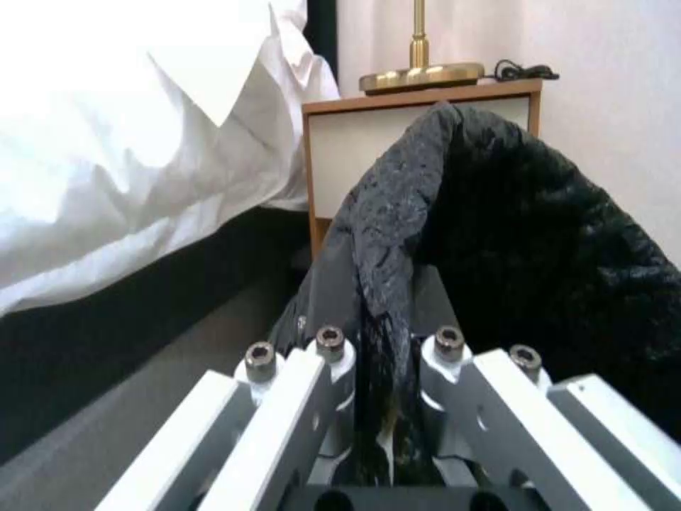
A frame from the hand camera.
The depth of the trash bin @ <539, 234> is eighteen centimetres.
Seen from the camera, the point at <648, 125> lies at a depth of sixty-six centimetres.
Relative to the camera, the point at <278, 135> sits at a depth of fifty-three centimetres.
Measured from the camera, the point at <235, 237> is sixty-one centimetres away.
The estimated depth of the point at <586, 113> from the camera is seventy centimetres.
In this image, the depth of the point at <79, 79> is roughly thirty-five centimetres.
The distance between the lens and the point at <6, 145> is thirty centimetres.
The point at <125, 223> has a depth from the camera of thirty-nine centimetres.
